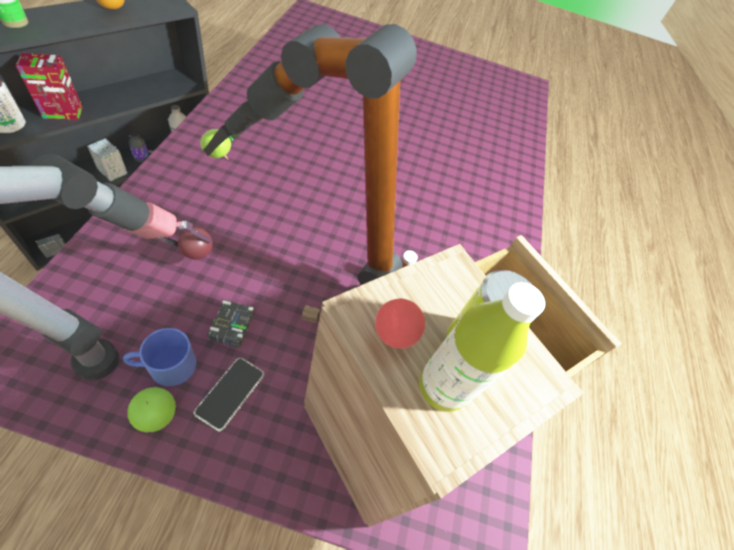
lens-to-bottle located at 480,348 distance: 14.7 in
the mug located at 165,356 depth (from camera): 34.6 in
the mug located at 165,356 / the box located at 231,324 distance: 5.7 in
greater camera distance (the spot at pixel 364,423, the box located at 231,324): The box located at 231,324
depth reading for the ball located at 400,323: 19.0 in
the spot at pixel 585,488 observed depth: 60.2 in
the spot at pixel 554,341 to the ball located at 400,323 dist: 13.6 in
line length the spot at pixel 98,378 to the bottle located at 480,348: 30.7 in
